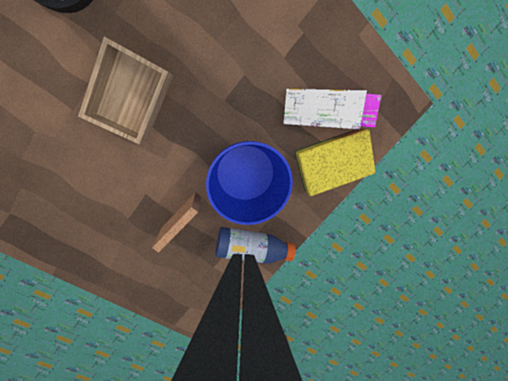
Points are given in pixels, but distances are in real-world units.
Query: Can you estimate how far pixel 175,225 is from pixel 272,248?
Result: roughly 0.152m
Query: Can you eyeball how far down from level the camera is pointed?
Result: roughly 69°
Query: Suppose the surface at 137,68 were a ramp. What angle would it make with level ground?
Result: roughly 0°
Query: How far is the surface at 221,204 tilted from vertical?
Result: roughly 8°
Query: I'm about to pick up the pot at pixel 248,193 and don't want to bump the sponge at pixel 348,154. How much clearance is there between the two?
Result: roughly 0.031m
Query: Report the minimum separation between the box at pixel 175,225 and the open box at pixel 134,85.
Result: roughly 0.101m
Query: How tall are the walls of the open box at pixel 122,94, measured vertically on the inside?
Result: roughly 0.031m
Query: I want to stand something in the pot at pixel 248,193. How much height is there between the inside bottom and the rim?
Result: roughly 0.059m
